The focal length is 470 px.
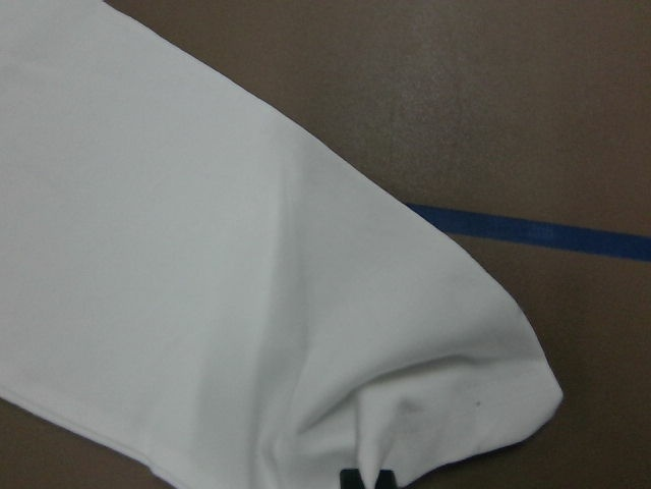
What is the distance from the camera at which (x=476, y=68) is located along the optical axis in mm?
209

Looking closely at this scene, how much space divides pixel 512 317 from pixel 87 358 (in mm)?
164

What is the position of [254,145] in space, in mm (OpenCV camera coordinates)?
(-31, -42, 204)

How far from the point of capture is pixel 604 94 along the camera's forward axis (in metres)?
0.20

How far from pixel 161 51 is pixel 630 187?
0.21 m

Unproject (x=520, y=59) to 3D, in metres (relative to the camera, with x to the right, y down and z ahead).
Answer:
(0.086, -0.081, 0.208)

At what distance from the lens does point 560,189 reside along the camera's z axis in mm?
192

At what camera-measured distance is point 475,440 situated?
0.17 meters

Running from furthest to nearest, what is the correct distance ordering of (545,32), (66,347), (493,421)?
(545,32) → (66,347) → (493,421)

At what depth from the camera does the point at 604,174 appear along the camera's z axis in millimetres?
193

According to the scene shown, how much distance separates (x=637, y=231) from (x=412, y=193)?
89 millimetres

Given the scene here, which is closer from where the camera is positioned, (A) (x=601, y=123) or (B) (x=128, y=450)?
(B) (x=128, y=450)

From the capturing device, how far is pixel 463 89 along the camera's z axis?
0.21m

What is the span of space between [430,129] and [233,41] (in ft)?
0.33

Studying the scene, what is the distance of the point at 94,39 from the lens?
22.5 cm

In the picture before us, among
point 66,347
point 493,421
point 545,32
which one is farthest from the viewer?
point 545,32

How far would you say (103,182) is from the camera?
0.675 ft

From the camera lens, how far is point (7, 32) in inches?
9.14

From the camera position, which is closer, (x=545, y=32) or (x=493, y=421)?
(x=493, y=421)

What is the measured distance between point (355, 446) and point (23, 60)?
0.23 m

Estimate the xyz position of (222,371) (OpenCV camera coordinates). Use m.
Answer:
(-0.040, 0.049, 0.181)
